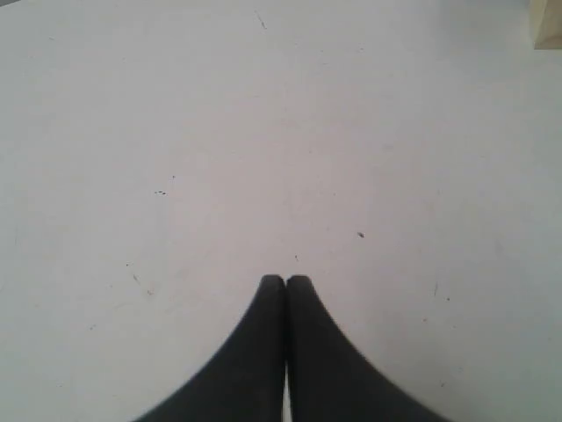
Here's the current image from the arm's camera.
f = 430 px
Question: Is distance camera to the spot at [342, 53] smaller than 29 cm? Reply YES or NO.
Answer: NO

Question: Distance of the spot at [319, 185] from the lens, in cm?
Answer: I'd say 30.7 cm.

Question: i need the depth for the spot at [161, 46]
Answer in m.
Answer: Looks like 0.461 m.

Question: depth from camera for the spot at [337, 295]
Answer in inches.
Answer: Around 9.7 in.

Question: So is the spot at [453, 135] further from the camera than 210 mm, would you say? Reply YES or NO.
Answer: YES

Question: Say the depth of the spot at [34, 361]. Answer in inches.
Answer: I'd say 10.1 in.

